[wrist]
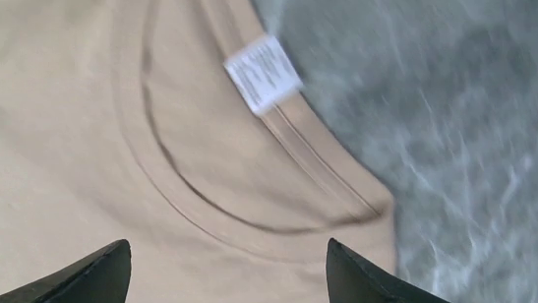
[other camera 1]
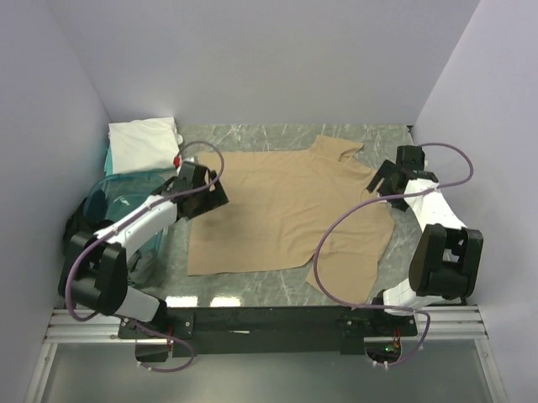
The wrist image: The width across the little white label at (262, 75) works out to 3.0 cm.
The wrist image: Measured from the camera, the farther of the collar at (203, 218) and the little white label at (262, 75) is the collar.
